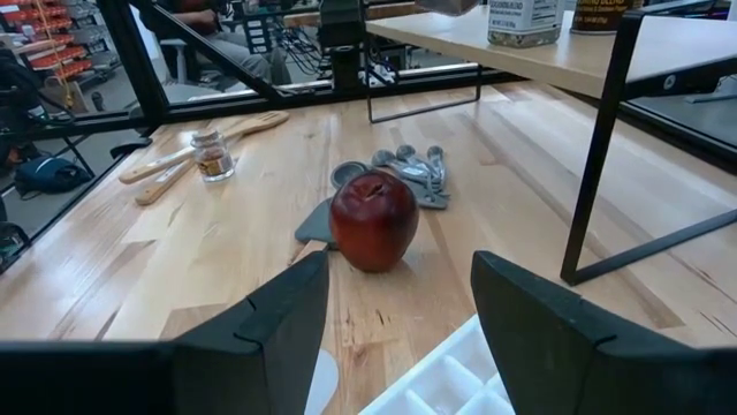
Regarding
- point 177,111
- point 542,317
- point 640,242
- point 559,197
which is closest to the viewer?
point 542,317

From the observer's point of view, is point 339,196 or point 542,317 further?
point 339,196

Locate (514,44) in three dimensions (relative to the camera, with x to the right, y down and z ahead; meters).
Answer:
(0.119, -0.135, 0.305)

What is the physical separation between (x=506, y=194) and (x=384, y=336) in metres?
0.211

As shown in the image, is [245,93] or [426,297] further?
[245,93]

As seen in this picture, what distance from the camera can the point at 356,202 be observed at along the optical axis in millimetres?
264

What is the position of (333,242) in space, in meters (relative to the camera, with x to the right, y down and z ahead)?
(-0.031, 0.029, 0.326)

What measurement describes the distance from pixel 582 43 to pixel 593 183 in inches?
5.45

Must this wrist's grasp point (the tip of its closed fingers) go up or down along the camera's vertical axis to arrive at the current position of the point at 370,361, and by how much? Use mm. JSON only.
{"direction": "down", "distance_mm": 77}

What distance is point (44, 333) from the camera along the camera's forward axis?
279mm

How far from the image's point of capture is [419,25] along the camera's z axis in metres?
0.466

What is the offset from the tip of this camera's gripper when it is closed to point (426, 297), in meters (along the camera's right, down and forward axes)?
(0.032, 0.046, 0.163)

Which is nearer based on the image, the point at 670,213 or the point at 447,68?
the point at 670,213

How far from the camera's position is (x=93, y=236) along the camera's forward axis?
392 mm

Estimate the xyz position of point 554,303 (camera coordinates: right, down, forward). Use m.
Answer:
(0.036, 0.018, 0.071)

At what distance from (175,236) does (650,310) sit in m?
0.407

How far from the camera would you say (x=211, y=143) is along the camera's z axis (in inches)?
18.41

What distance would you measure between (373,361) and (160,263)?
8.96 inches

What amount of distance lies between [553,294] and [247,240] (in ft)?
1.063

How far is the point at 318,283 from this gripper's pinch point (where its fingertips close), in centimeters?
3.1

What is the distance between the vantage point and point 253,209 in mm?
408

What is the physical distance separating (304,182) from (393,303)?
226 mm

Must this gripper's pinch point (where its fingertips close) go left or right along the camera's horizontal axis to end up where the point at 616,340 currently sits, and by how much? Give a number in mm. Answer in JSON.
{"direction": "right", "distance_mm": 29}

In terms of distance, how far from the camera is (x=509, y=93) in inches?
25.66

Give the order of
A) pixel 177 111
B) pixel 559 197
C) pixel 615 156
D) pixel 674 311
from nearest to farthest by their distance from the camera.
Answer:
pixel 674 311 < pixel 559 197 < pixel 615 156 < pixel 177 111

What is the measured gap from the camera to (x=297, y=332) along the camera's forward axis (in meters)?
0.073

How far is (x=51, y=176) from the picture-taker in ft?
7.856
